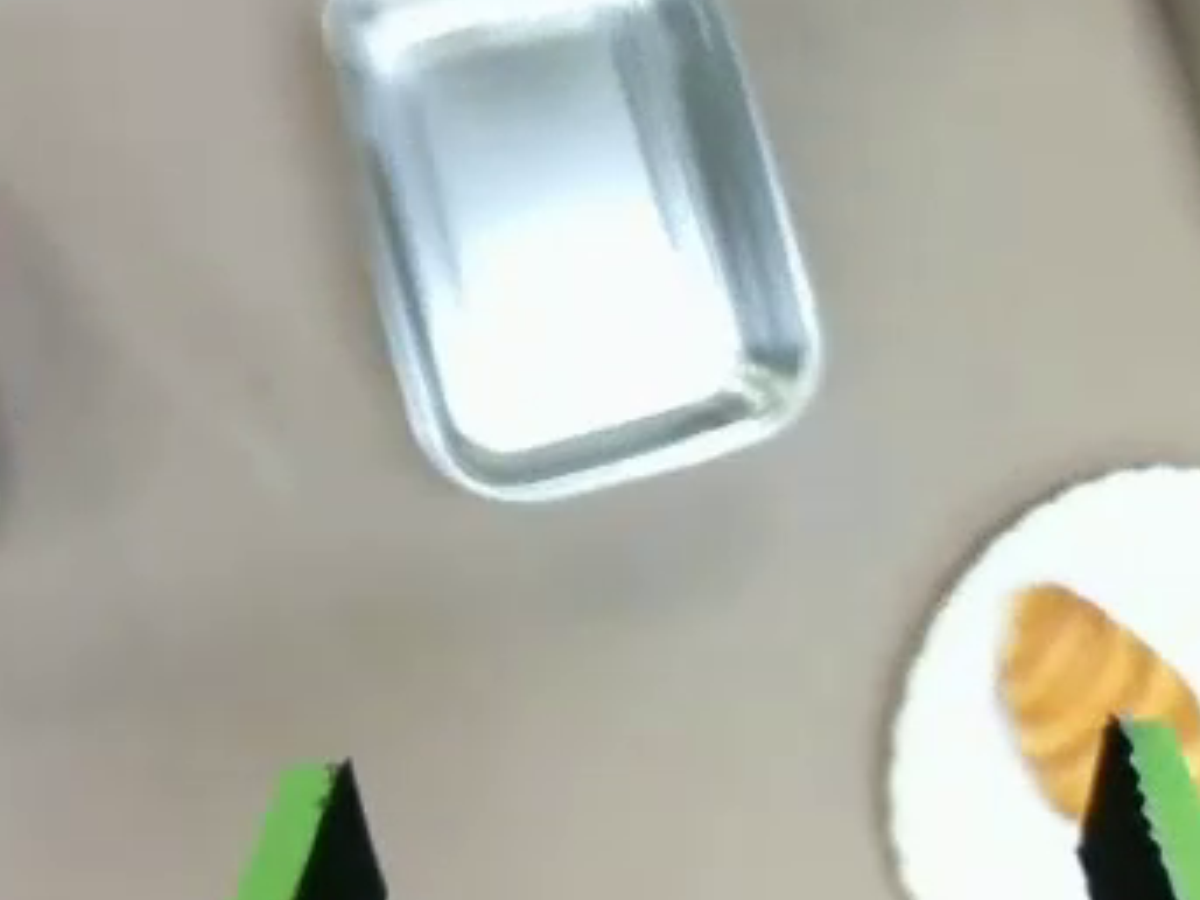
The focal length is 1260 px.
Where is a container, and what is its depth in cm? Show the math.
Position in the image: (565, 194)
Edge pixels: (366, 238), (768, 147)
Size in pixels = √((768 - 366)² + (238 - 147)²) = 412 px
Actual size ≈ 13.7 cm
Depth = focal length × actual size / size in pixels = 1260 × 13.7 / 412 = 41.9 cm
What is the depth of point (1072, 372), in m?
0.483
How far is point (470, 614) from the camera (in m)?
0.436
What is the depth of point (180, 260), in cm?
41.5
